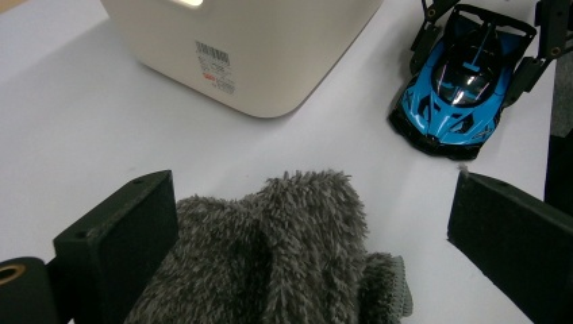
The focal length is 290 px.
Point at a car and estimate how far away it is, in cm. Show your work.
Location: (447, 108)
Opposite edges: (425, 62), (505, 102)
Apparent span = √((505 - 425)² + (102 - 62)²) = 89 px
Physical span ≈ 6.4 cm
Distance = focal length · physical span / apparent span = 290 · 6.4 / 89 = 20.9 cm
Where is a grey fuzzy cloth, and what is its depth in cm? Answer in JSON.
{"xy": [311, 272], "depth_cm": 8.8}
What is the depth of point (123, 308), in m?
0.066
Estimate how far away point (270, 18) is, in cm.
14.5
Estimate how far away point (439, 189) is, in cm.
19.9
